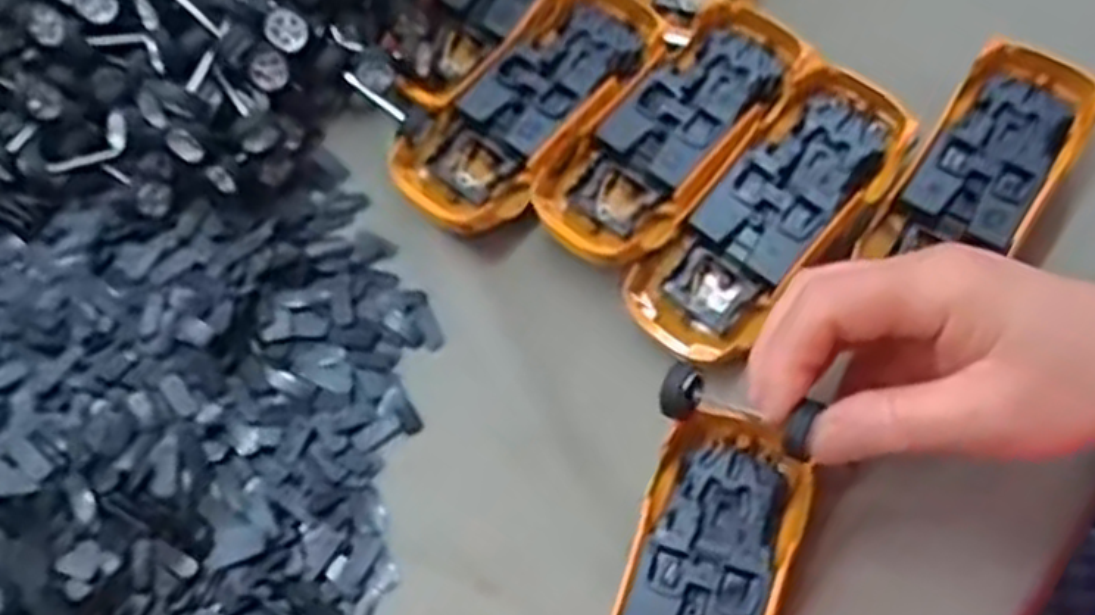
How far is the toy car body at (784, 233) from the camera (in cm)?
41.4
